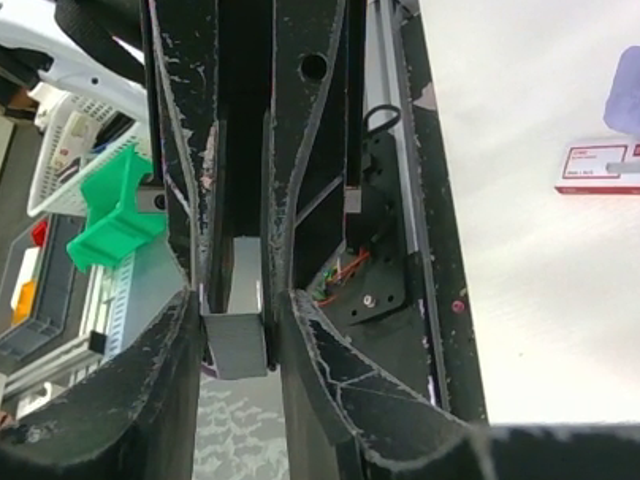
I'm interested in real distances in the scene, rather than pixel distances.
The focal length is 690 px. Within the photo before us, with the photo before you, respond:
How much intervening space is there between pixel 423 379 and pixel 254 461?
193mm

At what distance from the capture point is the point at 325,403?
86mm

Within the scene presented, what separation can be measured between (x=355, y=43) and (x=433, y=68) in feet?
1.673

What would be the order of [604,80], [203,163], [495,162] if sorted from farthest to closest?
[495,162]
[604,80]
[203,163]

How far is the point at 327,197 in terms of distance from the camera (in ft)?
0.708

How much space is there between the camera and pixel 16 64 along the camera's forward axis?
489 millimetres

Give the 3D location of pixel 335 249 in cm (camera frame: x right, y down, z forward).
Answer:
(0.4, 0.3, 22.3)

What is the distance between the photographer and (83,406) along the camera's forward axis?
0.266ft

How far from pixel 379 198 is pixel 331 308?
0.114m

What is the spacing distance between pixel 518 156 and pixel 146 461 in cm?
56.0

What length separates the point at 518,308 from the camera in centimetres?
53.0

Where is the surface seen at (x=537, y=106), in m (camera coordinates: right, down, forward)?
(0.181, -0.112, 0.595)

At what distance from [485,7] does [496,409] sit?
0.398 meters

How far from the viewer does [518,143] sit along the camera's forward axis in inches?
23.36

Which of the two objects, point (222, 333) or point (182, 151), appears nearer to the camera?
point (222, 333)

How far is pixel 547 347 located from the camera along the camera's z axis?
50.1 centimetres

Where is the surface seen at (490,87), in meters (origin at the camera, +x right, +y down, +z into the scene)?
(0.153, -0.139, 0.643)

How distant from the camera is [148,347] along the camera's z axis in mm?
105

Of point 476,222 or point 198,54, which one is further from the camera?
point 476,222

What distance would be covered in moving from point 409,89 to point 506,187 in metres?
0.191

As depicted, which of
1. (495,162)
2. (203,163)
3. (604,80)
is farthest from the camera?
(495,162)

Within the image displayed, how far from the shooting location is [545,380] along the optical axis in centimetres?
49.3

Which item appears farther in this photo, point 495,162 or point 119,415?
point 495,162
